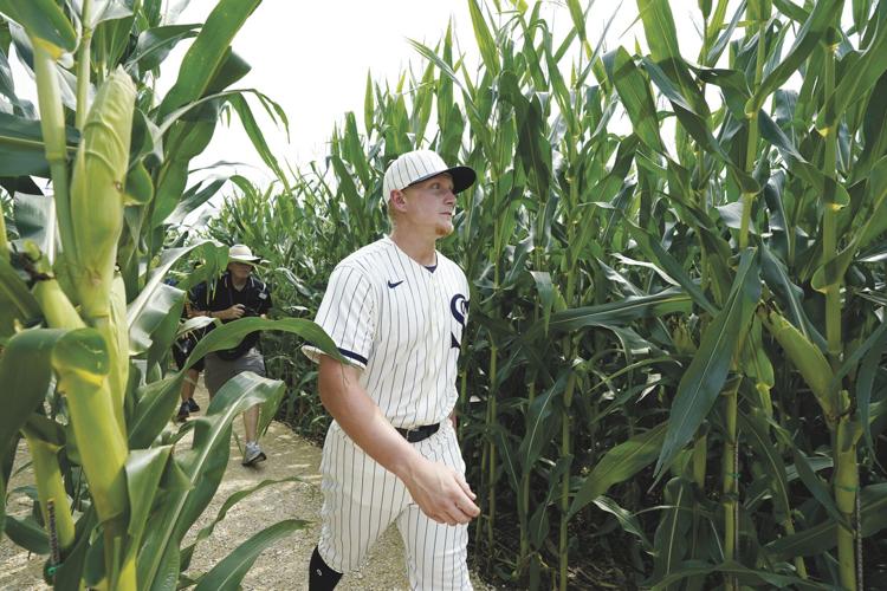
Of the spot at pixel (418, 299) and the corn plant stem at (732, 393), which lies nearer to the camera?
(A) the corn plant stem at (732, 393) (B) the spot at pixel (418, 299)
A
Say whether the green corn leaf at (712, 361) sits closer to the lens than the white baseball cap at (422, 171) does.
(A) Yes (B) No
A
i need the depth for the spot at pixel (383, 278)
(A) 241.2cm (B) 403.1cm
A
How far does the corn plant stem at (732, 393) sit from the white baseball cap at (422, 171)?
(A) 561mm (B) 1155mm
B
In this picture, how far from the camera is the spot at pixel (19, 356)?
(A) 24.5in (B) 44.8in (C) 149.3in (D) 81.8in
B
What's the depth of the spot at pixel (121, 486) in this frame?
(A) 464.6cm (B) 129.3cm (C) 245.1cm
B
